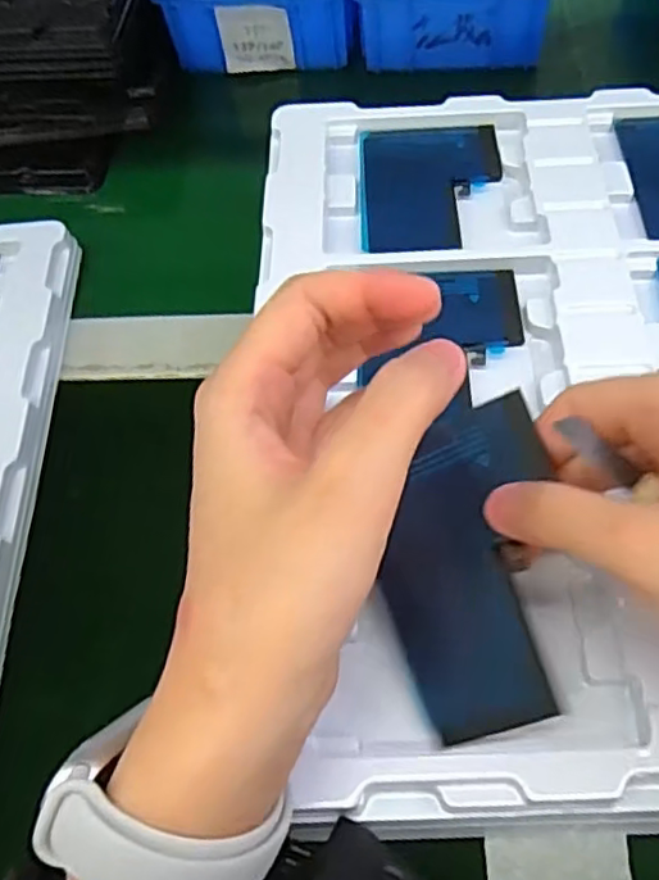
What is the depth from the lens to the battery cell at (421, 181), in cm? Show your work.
Opposite edges: (360, 176), (501, 176)
True span across the line of sight ≈ 6.9 cm
Apparent span = 501 - 360 = 141 px
Focal length ≈ 760 px
Depth = focal length × true span / apparent span = 760 × 6.9 / 141 = 37.2 cm
